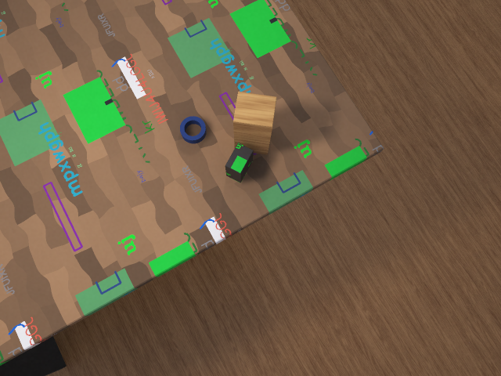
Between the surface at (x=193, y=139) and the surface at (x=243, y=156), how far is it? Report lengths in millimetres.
115
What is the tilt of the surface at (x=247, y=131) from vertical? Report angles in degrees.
0
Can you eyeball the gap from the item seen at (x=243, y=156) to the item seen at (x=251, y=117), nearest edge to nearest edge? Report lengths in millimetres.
7
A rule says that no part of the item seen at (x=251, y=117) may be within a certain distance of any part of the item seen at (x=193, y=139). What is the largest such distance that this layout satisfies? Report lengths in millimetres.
59
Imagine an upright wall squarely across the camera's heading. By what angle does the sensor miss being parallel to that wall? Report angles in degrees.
77
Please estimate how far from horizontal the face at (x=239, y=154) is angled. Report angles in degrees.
0
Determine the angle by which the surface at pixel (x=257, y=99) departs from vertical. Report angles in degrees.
90
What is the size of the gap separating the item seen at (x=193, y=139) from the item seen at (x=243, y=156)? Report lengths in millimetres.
73
